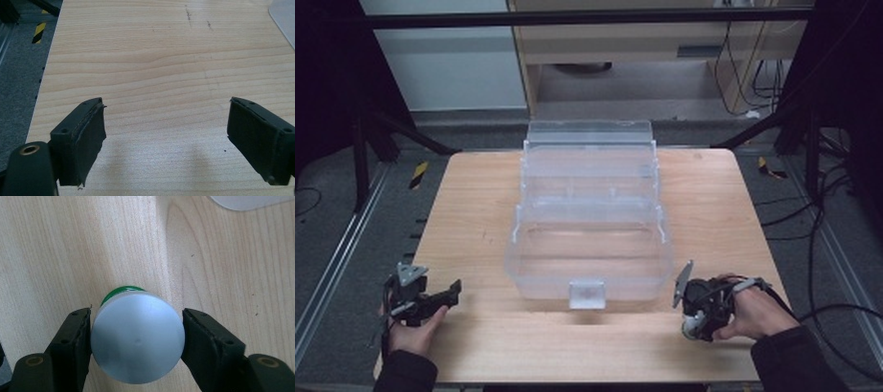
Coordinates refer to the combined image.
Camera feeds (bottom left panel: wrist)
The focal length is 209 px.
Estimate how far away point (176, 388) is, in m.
0.151
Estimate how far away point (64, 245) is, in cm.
13.1
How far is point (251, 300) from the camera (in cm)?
14.0
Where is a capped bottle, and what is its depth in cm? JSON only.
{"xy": [136, 339], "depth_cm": 8.1}
